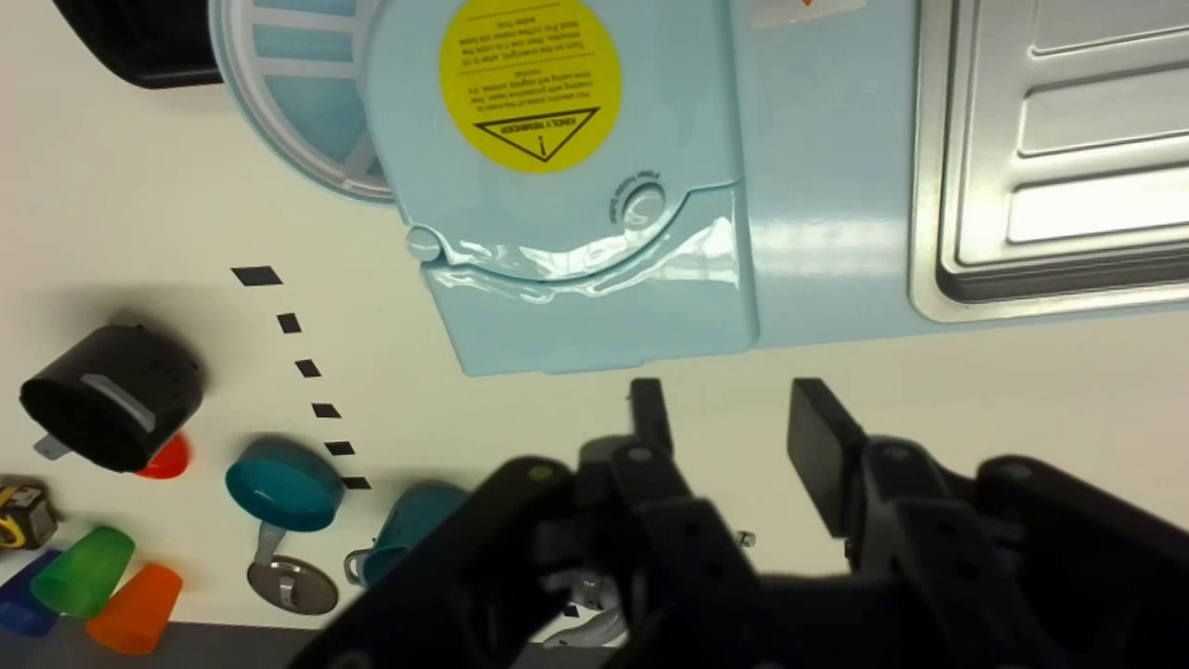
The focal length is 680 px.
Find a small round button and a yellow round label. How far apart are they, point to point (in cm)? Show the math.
Small round button: at (646, 201), depth ≈ 25.9 cm
Yellow round label: at (530, 61), depth ≈ 23.6 cm
Gap across the image ≈ 6.0 cm
Depth gap = 25.9 - 23.6 = 2.3 cm
Distance = √(gap across the image² + depth gap²) = √(6.0² + 2.3²) = 6.4 cm
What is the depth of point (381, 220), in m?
0.523
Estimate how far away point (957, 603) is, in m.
0.081
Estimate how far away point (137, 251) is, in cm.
57.3
